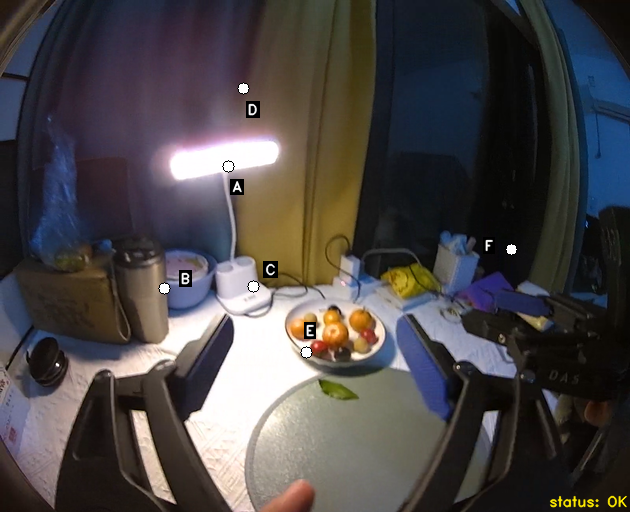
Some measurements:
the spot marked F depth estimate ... 853 mm
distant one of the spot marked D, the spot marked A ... The spot marked D
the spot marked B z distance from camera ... 322 mm
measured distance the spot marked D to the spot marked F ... 1208 mm
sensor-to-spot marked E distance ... 339 mm
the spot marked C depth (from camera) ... 507 mm
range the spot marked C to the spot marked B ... 212 mm
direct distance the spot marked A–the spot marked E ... 291 mm
